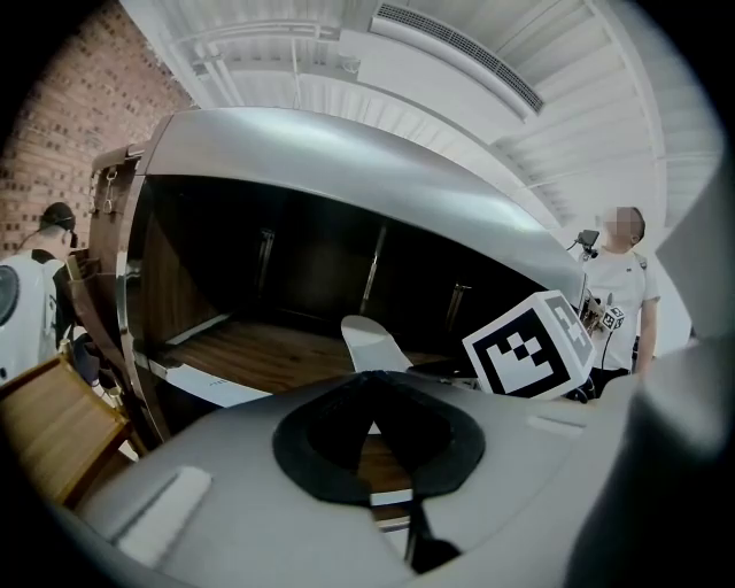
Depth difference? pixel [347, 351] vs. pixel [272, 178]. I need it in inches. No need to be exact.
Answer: approximately 10 inches
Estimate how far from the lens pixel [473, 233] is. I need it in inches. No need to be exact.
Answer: approximately 6 inches
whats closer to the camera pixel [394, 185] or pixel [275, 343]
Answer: pixel [394, 185]
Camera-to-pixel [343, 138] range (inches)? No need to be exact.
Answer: approximately 5 inches
